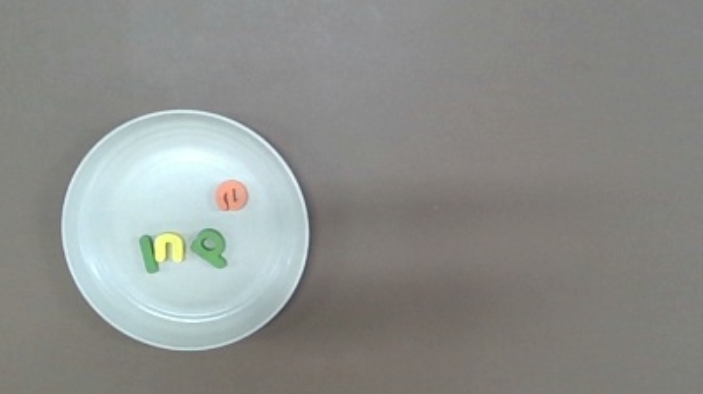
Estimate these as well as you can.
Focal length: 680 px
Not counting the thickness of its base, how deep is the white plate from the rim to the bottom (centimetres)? 2 cm
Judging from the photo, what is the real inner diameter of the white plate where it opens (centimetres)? 19 cm
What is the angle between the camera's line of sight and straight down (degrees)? 9°
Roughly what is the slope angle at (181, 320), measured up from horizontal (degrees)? 31°
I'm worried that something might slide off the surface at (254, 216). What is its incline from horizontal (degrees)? 3°
